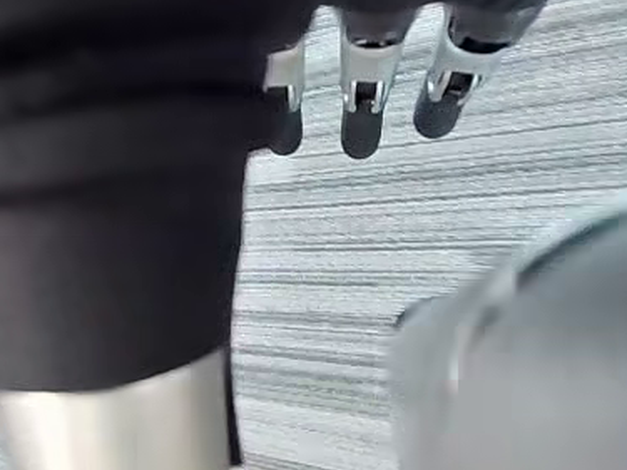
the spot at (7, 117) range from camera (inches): 2.2
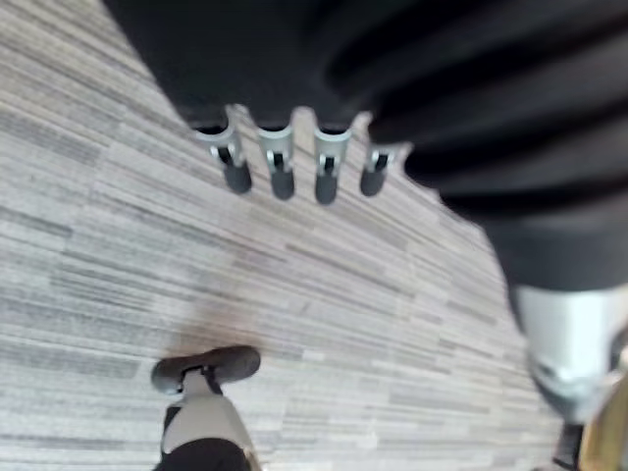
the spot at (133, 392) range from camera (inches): 20.8
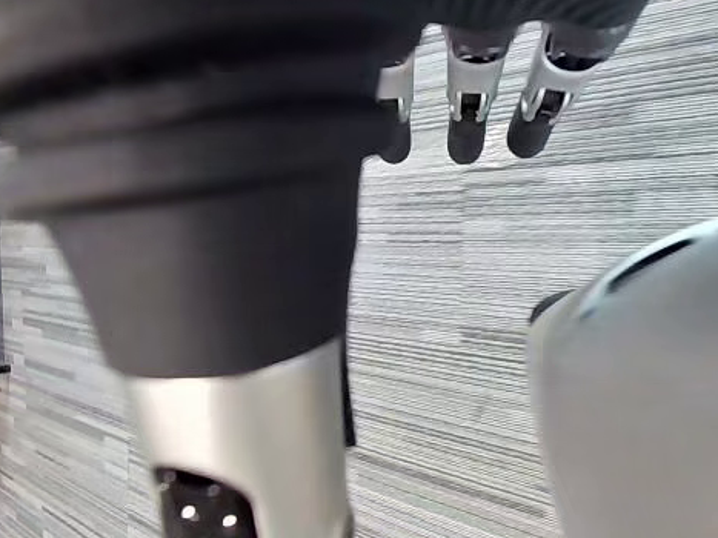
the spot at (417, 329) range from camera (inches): 27.5
